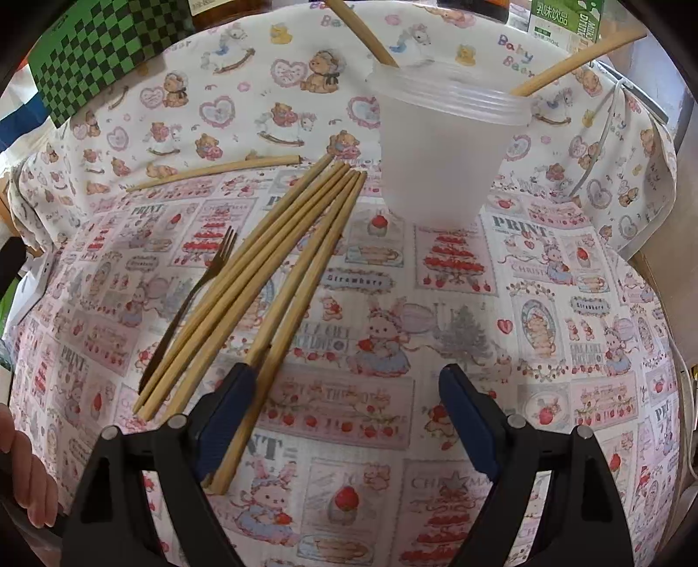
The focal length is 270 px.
Euclidean pixel (251, 416)–the bamboo chopsticks located at (262, 279) = 8 cm.
Euclidean the plastic cup located at (441, 153)–pixel (200, 442) = 16 cm.
Euclidean pixel (510, 231)–pixel (539, 362) = 10 cm.
Euclidean pixel (531, 395)–pixel (508, 247) = 10 cm.
the plastic cup located at (441, 153) or pixel (508, 247) in front = The plastic cup located at (441, 153).
